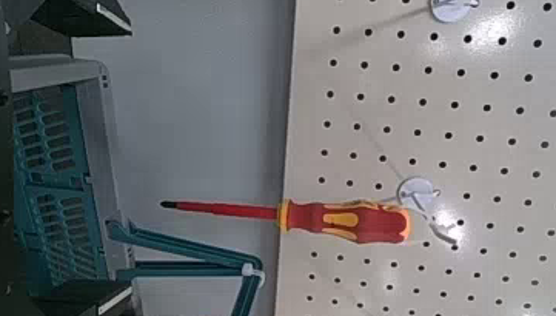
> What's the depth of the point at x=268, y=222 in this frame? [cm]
40.0 cm
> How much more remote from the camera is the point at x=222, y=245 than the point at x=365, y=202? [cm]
16.8 cm
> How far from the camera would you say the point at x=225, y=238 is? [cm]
41.6 cm
